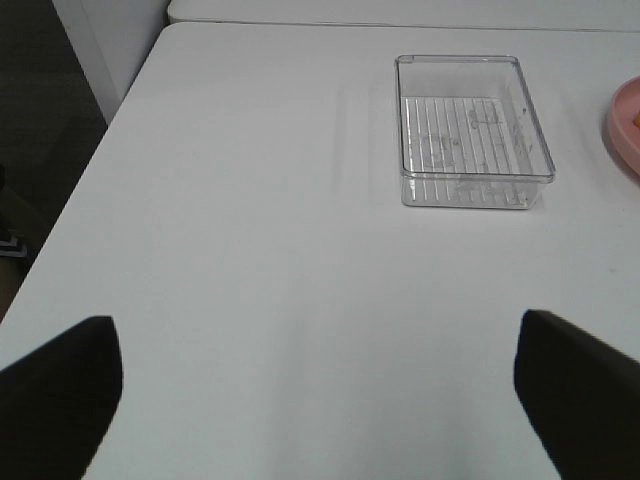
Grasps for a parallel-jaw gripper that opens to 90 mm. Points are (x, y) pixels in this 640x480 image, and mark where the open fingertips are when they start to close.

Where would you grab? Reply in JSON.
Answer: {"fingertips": [[494, 122], [548, 123]]}

